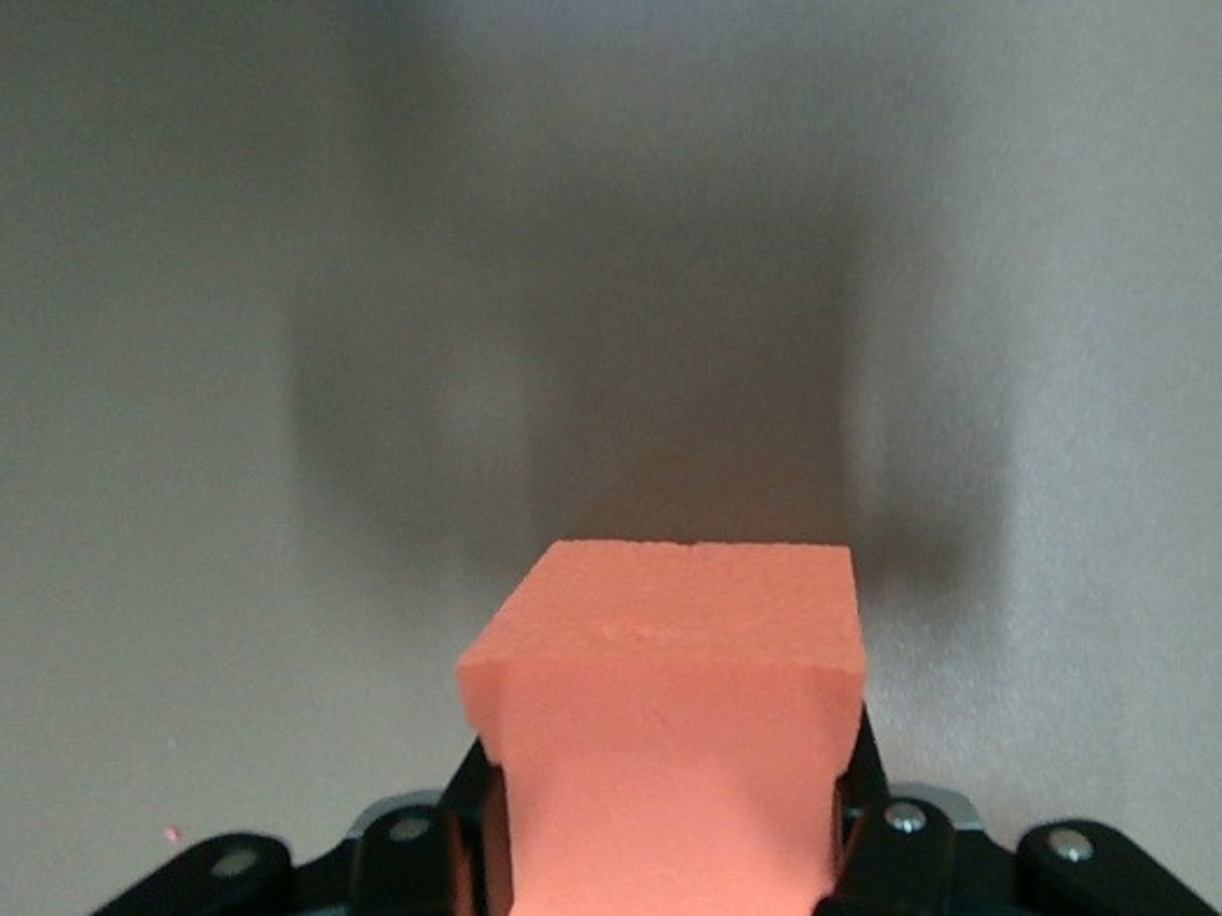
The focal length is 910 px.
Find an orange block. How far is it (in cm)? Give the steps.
Position in the image: (660, 695)
Edge pixels: (494, 759), (846, 759)
Apparent size = 846 − 494 = 352 px
Real size ≈ 4.9 cm
Distance from the camera = focal length × real size / apparent size = 910 × 4.9 / 352 = 12.7 cm
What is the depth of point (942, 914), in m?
0.097
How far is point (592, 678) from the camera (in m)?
0.122
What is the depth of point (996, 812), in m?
0.182
